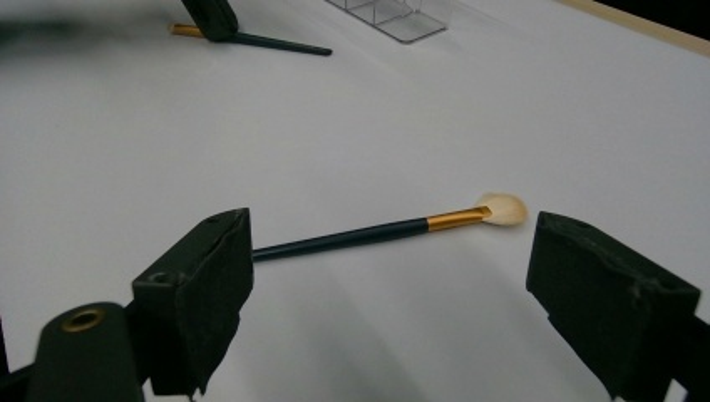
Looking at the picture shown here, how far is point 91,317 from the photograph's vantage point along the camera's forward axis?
0.061 m

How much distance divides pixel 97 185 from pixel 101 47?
181 mm

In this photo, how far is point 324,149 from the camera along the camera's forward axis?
0.228m

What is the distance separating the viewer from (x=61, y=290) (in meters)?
0.167

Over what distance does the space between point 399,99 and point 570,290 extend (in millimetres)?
206

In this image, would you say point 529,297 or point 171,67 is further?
point 171,67

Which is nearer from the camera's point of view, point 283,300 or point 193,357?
point 193,357

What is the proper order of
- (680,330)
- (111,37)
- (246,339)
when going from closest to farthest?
(680,330) → (246,339) → (111,37)

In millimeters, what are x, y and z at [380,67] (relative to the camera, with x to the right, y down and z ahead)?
(21, -107, 292)

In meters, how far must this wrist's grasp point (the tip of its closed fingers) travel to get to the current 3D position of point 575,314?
0.055

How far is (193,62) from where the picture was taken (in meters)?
0.299

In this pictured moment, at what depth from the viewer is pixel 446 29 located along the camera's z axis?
1.103 ft

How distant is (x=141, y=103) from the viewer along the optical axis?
0.263 m

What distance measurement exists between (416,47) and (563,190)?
17.8 cm

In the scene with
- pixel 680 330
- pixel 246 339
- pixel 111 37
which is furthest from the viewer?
pixel 111 37

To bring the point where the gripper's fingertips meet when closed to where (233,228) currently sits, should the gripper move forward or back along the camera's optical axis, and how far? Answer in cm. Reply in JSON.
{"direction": "back", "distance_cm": 3.1}

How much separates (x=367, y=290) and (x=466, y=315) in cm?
4.5

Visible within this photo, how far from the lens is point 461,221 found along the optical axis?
0.188 meters

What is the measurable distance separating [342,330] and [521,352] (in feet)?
0.244

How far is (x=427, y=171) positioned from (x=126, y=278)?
0.546ft

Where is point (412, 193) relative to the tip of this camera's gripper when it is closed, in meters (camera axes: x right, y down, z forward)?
(0.024, -0.011, 0.092)

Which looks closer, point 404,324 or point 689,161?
point 404,324

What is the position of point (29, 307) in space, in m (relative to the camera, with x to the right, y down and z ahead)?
(-0.145, 0.047, 0.161)

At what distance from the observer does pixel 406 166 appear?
219 millimetres

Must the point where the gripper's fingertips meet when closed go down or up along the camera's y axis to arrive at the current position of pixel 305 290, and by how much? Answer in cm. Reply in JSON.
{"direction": "down", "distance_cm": 3.4}

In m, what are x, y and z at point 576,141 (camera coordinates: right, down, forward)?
(0.145, -0.039, 0.236)

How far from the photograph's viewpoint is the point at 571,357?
148mm
